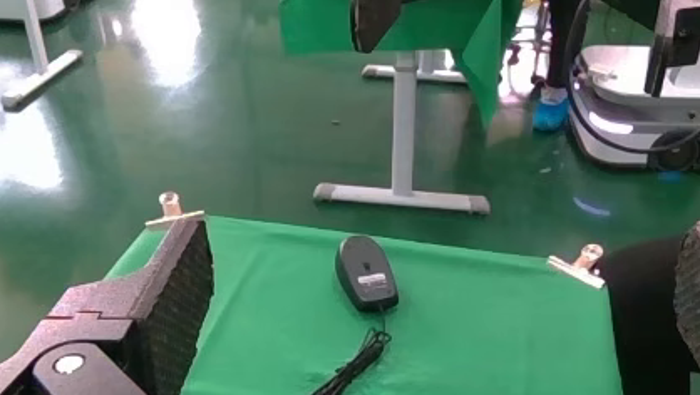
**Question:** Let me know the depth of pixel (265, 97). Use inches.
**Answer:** 110.5in.

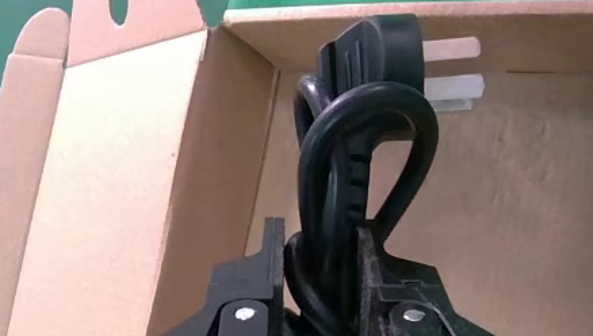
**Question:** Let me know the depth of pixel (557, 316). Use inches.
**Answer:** 8.9in.

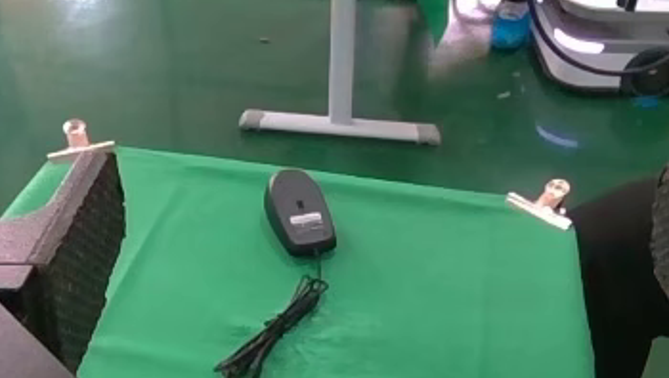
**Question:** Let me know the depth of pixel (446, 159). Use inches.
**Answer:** 84.3in.

